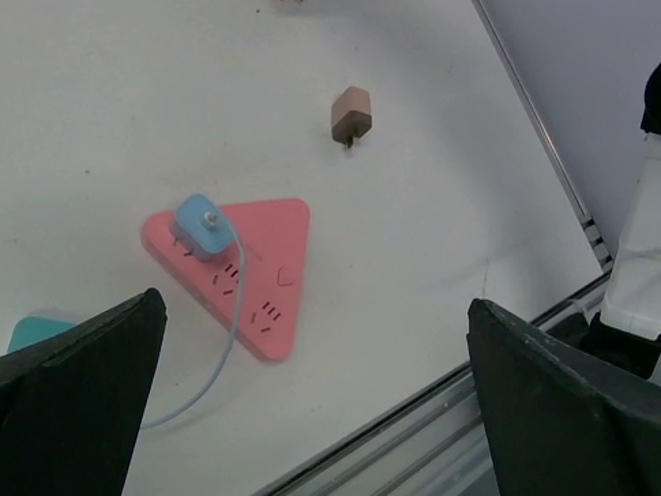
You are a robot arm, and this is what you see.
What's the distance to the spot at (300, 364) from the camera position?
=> 18.3 inches
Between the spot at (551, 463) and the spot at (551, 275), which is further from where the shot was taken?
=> the spot at (551, 275)
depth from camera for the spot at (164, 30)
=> 19.5 inches
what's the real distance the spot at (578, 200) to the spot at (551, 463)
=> 30.2 inches
